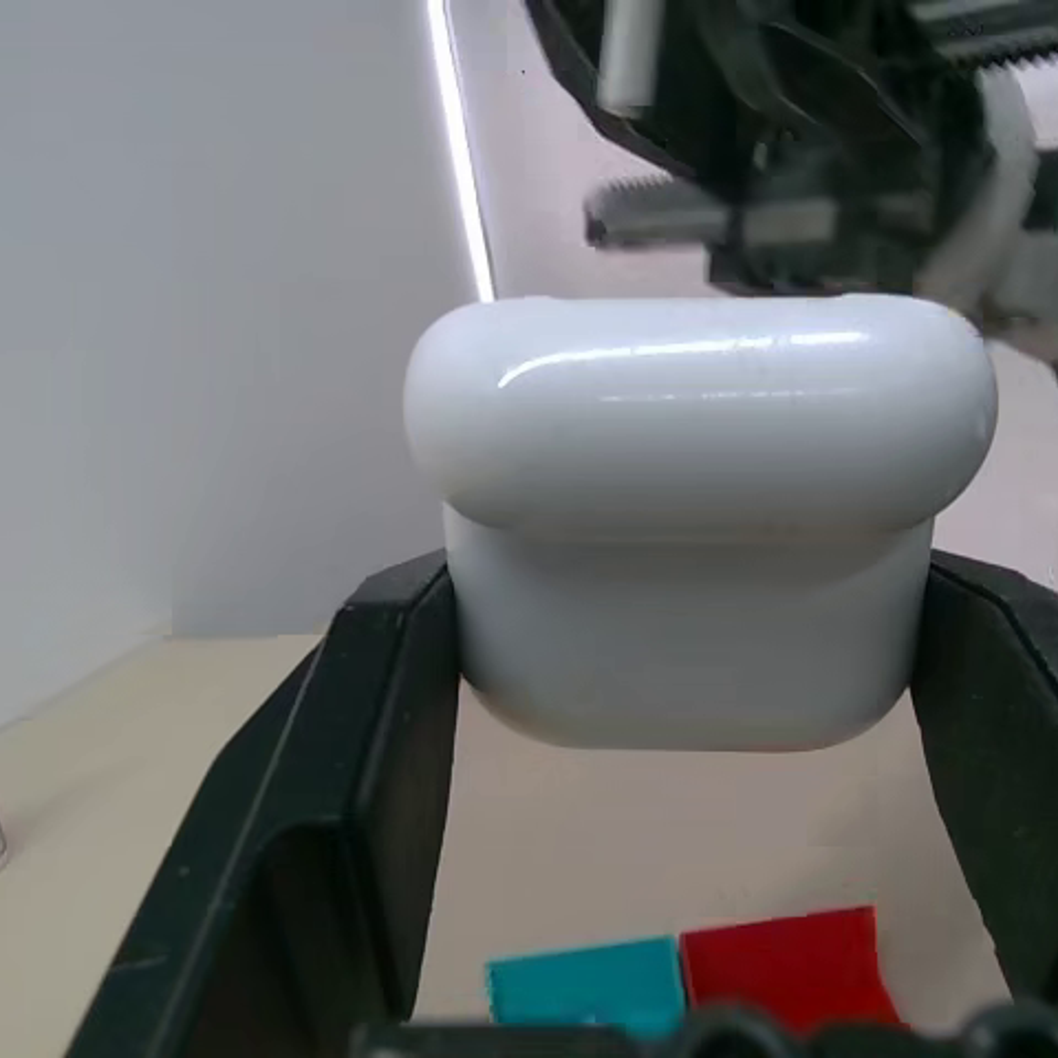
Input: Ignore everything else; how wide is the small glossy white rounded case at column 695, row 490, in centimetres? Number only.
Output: 4.6
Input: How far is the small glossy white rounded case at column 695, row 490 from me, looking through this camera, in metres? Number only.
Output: 0.074
